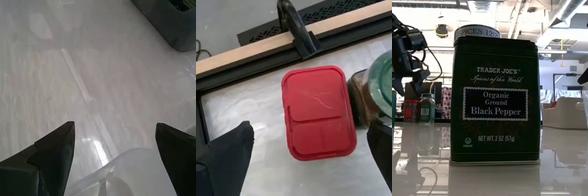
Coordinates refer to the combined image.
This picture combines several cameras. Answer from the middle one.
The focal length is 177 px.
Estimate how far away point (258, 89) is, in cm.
21.9
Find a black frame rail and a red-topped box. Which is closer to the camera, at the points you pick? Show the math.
Black frame rail: at (255, 65), depth ≈ 21.3 cm
Red-topped box: at (319, 111), depth ≈ 12.1 cm
Depths: 12.1 < 21.3
Answer: red-topped box
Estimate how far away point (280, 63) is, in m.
0.213
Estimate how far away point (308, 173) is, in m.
0.194
